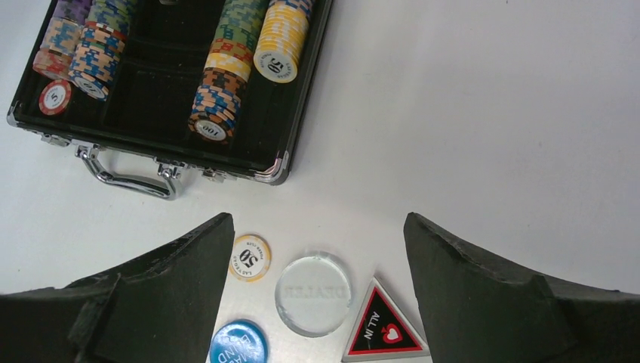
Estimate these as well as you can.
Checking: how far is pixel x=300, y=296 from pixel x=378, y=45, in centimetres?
~23.3 cm.
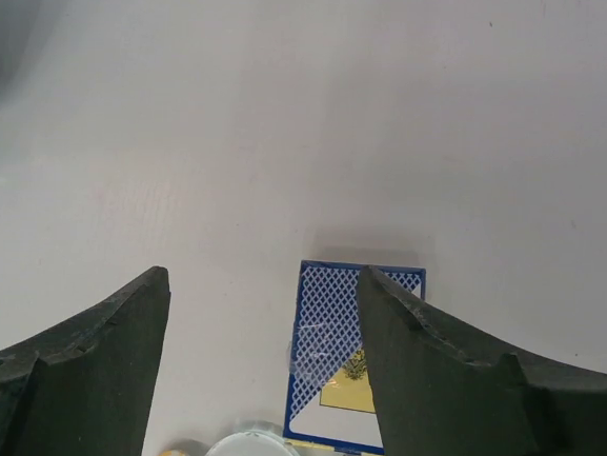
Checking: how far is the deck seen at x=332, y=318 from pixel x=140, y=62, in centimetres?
~23.8 cm.
